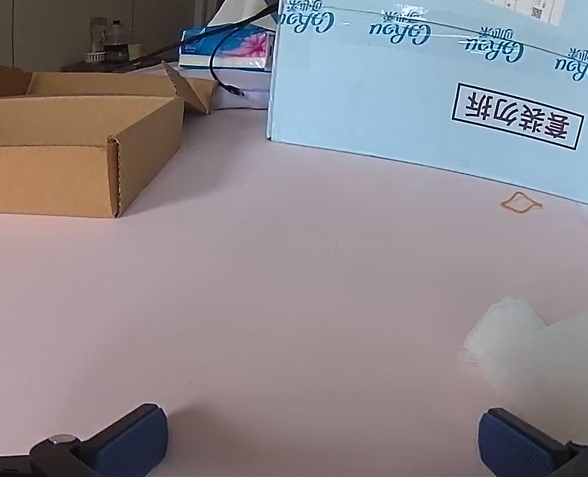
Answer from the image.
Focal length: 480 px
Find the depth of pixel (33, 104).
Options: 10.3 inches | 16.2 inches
16.2 inches
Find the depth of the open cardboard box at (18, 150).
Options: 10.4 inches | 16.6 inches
10.4 inches
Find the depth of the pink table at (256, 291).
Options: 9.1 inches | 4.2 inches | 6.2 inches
9.1 inches
